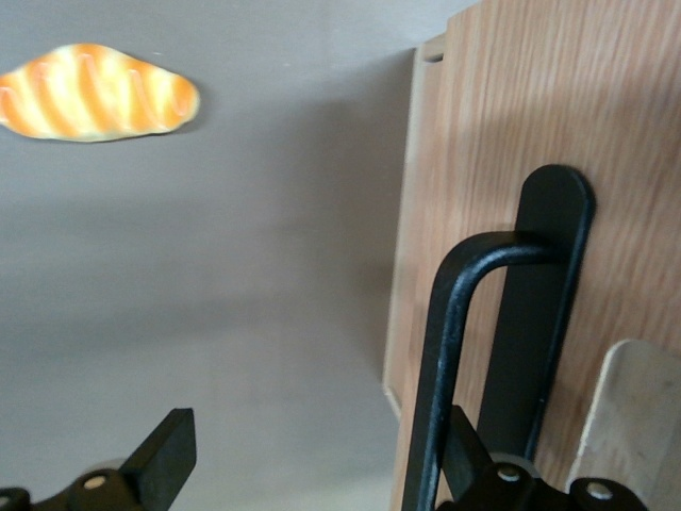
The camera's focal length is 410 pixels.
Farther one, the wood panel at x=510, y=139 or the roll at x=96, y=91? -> The roll.
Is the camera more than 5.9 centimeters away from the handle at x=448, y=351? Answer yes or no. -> Yes.
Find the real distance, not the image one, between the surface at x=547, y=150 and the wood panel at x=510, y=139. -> Around 2.1 centimeters.
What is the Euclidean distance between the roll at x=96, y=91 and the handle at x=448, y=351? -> Around 28.8 centimeters.
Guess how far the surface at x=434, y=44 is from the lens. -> Around 30.9 centimeters.
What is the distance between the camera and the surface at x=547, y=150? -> Around 14.1 centimeters.
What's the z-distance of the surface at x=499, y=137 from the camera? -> Around 16.4 centimeters.
